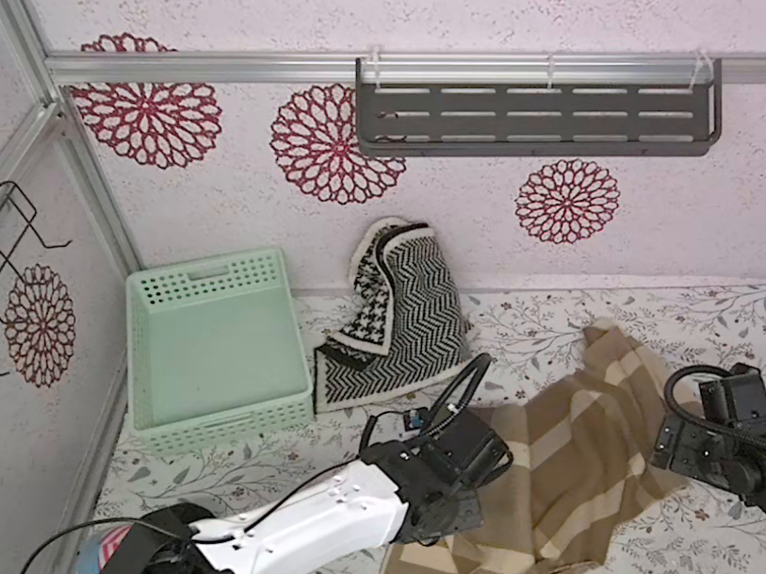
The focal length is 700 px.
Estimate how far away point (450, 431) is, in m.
0.694
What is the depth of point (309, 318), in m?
1.212
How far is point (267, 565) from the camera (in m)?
0.488
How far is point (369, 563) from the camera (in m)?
0.928
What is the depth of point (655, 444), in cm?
85.1
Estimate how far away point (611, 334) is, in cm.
115.0
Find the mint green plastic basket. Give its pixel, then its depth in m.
(228, 317), 1.231 m
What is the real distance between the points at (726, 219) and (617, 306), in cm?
22.9
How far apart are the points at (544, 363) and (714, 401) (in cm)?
44.1
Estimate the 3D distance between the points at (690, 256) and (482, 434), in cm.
73.6
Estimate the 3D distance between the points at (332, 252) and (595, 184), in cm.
45.2
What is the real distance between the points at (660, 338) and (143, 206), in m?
0.877
